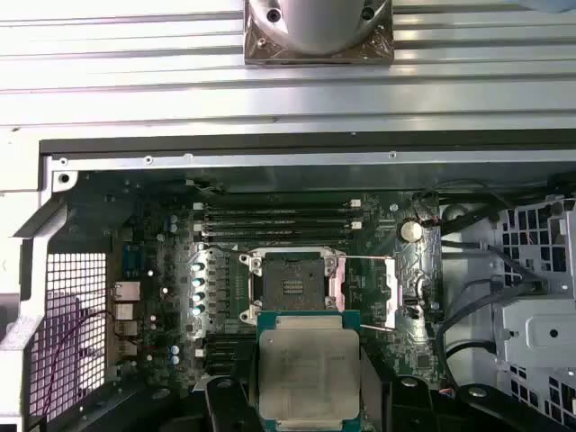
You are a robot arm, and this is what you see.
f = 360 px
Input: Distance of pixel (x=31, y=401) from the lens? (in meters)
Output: 0.217
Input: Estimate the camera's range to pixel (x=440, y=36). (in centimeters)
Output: 37.5
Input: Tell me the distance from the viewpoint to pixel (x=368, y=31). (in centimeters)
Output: 36.0
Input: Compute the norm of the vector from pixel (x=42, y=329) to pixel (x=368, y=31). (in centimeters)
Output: 38.0
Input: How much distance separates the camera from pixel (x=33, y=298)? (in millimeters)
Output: 214
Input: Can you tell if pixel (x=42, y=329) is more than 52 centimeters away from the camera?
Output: Nope
